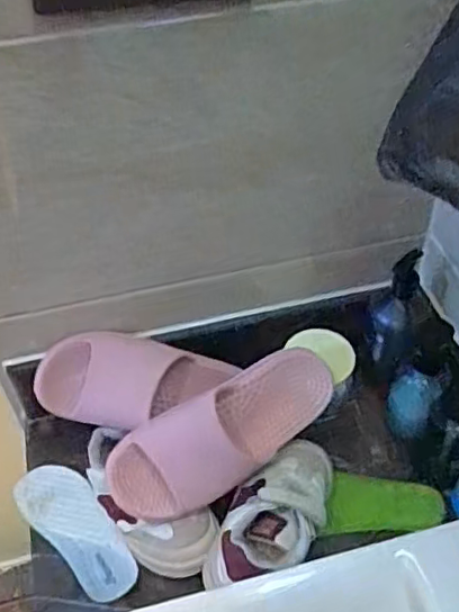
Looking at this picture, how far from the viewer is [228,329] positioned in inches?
30.08

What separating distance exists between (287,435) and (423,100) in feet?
1.191

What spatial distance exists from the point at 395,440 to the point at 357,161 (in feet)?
1.031

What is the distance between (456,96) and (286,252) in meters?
0.300

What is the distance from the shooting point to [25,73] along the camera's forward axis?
488mm

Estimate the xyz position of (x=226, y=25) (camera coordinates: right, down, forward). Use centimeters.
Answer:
(-0.2, -20.8, 49.6)

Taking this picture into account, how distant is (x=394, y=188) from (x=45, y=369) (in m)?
0.402

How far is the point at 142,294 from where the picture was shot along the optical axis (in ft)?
2.322

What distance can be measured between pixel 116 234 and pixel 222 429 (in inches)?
8.49

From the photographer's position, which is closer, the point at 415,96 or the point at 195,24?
the point at 415,96

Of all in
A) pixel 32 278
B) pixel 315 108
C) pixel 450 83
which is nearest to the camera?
pixel 450 83

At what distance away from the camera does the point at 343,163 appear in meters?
0.632

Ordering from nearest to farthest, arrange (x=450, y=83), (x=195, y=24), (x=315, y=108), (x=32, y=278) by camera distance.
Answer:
(x=450, y=83)
(x=195, y=24)
(x=315, y=108)
(x=32, y=278)

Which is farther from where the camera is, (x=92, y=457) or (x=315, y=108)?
(x=92, y=457)

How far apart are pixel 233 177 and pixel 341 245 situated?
6.22 inches

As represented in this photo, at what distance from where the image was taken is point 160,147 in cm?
57.0

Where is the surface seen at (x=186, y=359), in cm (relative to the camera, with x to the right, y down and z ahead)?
(-4.7, 5.7, 73.1)

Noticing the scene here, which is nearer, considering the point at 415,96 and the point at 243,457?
the point at 415,96

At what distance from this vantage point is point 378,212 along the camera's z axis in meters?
0.684

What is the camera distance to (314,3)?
498 millimetres

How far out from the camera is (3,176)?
0.558m

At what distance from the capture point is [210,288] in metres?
0.725

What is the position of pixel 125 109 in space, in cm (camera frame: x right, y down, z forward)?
(-8.2, -15.6, 53.3)
